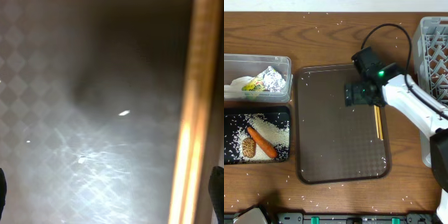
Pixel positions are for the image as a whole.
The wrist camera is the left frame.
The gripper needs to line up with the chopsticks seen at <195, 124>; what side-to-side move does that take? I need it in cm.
5.9cm to the right

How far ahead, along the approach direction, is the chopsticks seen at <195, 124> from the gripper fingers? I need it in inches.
2.0in

